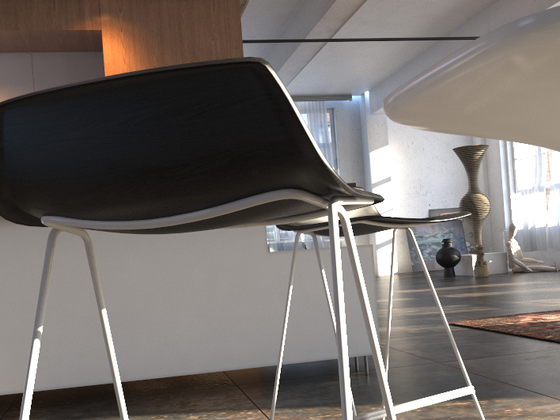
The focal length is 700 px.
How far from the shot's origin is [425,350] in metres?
4.21

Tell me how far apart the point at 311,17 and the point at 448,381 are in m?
6.78

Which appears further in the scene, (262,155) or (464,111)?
(464,111)

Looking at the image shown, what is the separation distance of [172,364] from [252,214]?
8.77ft

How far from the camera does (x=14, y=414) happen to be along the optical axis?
3137 mm

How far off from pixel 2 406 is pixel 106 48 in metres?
2.97

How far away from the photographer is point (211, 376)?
379 centimetres

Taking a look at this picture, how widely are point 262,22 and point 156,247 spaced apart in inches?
297

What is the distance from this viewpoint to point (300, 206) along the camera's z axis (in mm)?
744

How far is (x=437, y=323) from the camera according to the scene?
18.2ft

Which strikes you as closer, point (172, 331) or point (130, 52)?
point (172, 331)

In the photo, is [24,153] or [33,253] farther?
[33,253]

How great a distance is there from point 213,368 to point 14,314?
94cm

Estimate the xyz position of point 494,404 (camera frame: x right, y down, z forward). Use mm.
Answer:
(837, 757, 2697)

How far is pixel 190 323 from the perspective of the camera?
3.28m

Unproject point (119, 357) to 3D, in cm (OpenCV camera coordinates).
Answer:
(-74, 68, 320)

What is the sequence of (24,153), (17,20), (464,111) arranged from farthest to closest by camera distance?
(17,20)
(464,111)
(24,153)

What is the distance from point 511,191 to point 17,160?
15.5 m

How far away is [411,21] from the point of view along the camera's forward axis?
1074 centimetres

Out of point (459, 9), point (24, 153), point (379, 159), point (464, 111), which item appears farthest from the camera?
point (379, 159)

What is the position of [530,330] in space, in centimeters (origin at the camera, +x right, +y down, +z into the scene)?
(167, 80, 464)

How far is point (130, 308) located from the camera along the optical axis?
10.6 ft

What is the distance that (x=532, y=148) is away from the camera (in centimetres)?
1417
